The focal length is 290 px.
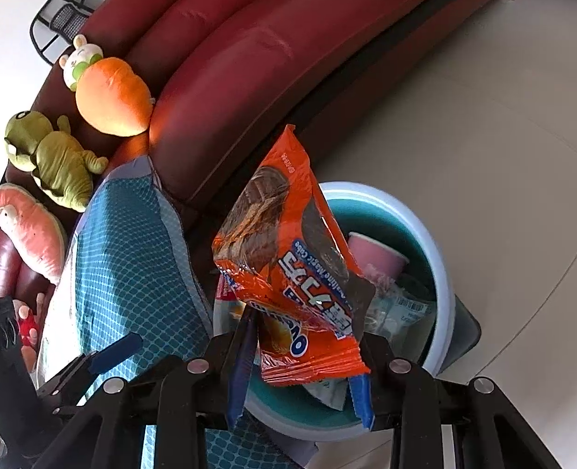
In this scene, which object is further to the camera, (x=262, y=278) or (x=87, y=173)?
(x=87, y=173)

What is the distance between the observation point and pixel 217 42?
2.141ft

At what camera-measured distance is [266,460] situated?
0.200 m

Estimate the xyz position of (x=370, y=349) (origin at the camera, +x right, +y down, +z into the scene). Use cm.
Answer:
(2.6, 3.7, 8.5)

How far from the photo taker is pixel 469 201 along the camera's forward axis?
543 millimetres

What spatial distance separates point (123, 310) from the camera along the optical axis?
0.964ft

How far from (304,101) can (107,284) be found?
0.509m

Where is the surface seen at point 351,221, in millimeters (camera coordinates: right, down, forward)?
(63, -14, 279)

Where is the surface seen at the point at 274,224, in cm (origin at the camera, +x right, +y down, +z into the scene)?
(-0.4, -0.3, 8.1)

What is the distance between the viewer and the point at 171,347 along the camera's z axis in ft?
0.896

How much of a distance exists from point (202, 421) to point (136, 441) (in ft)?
0.070

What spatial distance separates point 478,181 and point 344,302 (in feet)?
2.101

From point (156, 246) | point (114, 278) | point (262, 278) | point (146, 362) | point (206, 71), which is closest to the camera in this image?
point (262, 278)

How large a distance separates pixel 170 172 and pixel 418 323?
52.8 cm

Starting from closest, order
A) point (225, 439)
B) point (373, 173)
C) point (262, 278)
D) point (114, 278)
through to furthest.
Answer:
1. point (262, 278)
2. point (225, 439)
3. point (114, 278)
4. point (373, 173)

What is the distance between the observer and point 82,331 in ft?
1.164

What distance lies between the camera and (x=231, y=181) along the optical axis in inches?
24.11

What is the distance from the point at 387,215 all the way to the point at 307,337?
164 mm

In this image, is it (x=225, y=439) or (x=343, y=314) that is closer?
(x=343, y=314)

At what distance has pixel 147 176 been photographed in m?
0.559

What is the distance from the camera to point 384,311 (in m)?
0.226

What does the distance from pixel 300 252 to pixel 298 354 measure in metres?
0.041

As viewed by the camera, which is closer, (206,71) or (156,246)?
(156,246)
